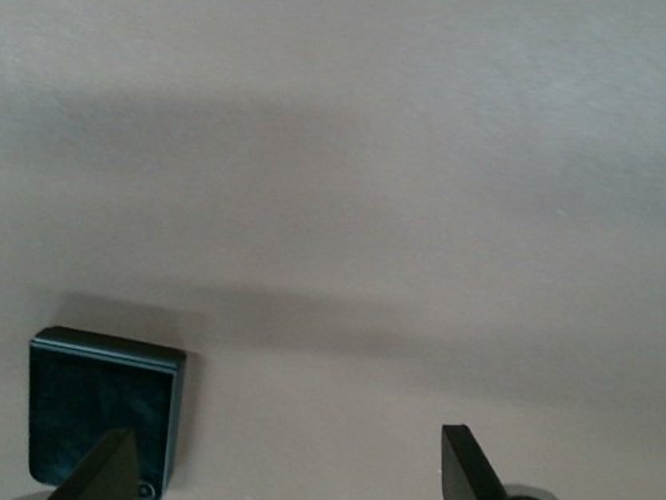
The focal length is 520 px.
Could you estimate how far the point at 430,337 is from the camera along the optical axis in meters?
0.248

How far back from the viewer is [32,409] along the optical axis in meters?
0.248

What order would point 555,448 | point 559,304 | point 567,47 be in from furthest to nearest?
point 555,448 → point 559,304 → point 567,47

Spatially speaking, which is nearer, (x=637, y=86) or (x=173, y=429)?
(x=637, y=86)

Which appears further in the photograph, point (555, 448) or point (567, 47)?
point (555, 448)

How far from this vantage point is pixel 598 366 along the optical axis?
0.249 metres

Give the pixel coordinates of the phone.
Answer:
(105, 408)

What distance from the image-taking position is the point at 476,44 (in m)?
0.213

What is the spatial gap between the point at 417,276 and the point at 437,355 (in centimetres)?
4.2

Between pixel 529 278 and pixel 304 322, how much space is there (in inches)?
4.18

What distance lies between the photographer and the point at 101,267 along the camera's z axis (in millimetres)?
245

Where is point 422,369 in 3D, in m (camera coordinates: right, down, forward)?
(0.043, 0.058, 0.253)

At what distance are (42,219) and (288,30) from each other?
143 mm

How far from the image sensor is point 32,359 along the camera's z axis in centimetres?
24.1

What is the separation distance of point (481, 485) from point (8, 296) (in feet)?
0.778

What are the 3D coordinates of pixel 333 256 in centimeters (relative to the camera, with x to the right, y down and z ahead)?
(0.0, 0.3, 23.9)

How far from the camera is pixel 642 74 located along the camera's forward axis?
0.700 ft

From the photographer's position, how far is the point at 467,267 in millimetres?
238
